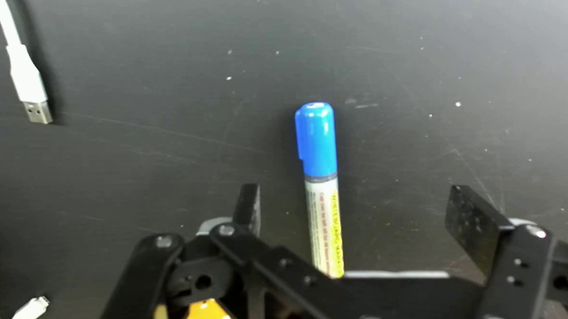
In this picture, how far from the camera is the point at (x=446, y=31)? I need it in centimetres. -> 17.2 centimetres
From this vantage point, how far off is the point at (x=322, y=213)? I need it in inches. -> 7.6 inches
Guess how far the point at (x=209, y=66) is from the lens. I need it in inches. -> 7.2 inches
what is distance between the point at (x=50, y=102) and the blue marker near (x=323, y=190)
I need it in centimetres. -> 15.5 centimetres
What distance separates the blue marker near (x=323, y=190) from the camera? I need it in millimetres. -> 188 millimetres
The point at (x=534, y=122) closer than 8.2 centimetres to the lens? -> no
